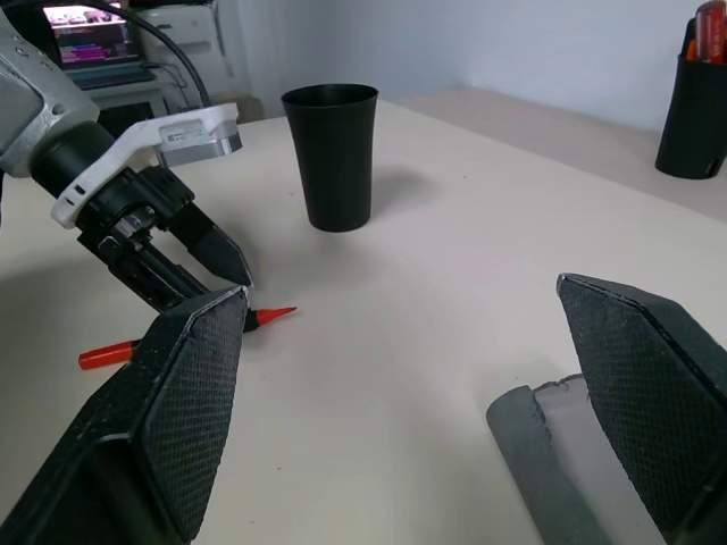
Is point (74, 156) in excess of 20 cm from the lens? yes
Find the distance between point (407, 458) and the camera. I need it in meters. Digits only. 0.217
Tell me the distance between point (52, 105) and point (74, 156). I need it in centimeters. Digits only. 2.8
